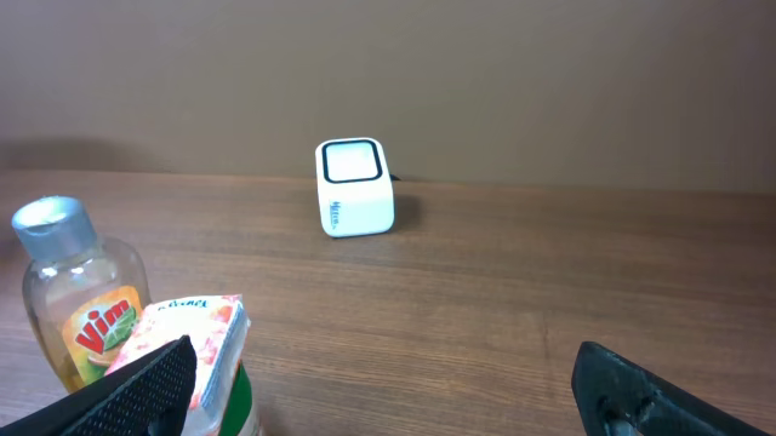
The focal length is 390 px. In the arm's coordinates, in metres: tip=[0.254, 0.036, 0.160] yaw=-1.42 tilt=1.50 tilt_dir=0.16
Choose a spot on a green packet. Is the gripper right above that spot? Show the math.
Green packet: at (244, 413)
Going straight down, the gripper lands: below the picture
Offset right in the picture ≈ -0.077 m
Offset up in the picture ≈ 0.064 m
Picture right, in the arm's axes = (cos(yaw), sin(yaw)) = (cos(-1.42), sin(-1.42)) = (0.150, -0.989)
Picture up, in the arm's axes = (-sin(yaw), cos(yaw)) = (0.989, 0.150)
Move = offset right × picture right + offset up × picture up = -0.077 × (0.150, -0.989) + 0.064 × (0.989, 0.150) = (0.052, 0.086) m
Goal = tip + move = (0.254, 0.036) + (0.052, 0.086) = (0.306, 0.122) m
Distance to move = √(0.052² + 0.086²) = 0.100 m
Lined up (within 0.02 m)? 0.100 ≥ 0.02, so no
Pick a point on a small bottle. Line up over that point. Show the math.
Small bottle: at (85, 288)
Going straight down, the gripper lands: below the picture
Offset right in the picture ≈ -0.171 m
Offset up in the picture ≈ 0.105 m
Picture right, in the arm's axes = (cos(yaw), sin(yaw)) = (cos(-1.42), sin(-1.42)) = (0.150, -0.989)
Picture up, in the arm's axes = (-sin(yaw), cos(yaw)) = (0.989, 0.150)
Move = offset right × picture right + offset up × picture up = -0.171 × (0.150, -0.989) + 0.105 × (0.989, 0.150) = (0.078, 0.185) m
Goal = tip + move = (0.254, 0.036) + (0.078, 0.185) = (0.332, 0.221) m
Distance to move = √(0.078² + 0.185²) = 0.201 m
Lined up before moving (within 0.02 m)? 0.201 ≥ 0.02, so no
